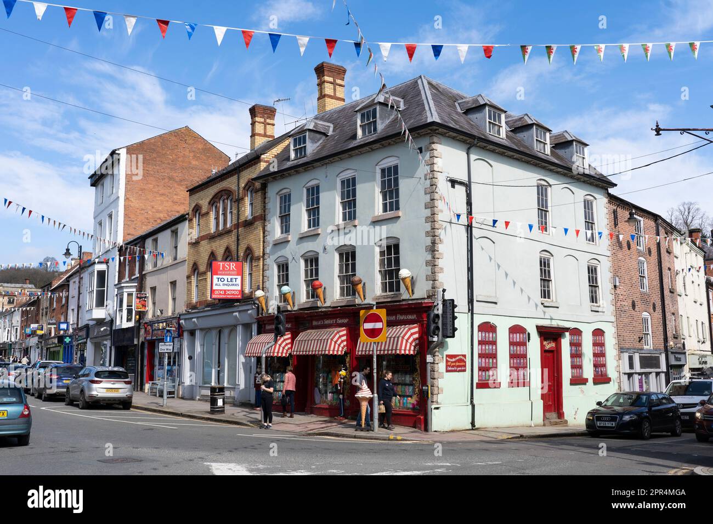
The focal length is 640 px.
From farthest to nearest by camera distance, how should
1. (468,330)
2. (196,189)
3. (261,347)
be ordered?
(196,189) → (261,347) → (468,330)

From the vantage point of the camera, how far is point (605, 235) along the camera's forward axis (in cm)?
2794

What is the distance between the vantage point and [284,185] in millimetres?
26625

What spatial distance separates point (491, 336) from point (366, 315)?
5.37 meters

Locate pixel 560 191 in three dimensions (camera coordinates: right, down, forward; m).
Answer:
(8.31, -2.89, 25.88)

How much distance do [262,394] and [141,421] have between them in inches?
164

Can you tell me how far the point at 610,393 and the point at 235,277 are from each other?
55.1 ft

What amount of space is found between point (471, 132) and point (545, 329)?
7824 mm

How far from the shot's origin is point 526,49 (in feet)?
47.3

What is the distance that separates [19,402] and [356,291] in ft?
38.4

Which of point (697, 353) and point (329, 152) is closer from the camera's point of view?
point (329, 152)

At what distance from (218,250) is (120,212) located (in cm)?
1377

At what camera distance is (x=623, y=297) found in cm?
2948

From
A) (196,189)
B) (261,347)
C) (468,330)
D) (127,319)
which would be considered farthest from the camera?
(127,319)

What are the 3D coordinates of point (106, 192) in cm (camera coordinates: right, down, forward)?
(-1753, -487, 4462)

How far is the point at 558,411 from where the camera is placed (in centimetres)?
2394

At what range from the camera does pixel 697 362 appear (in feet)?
124

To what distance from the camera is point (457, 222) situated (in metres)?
21.3

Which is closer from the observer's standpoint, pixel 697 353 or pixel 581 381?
pixel 581 381

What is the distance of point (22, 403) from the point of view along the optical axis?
44.2ft

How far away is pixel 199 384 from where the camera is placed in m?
31.2

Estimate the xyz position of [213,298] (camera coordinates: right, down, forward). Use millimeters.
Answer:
(-6087, 1548, 27000)
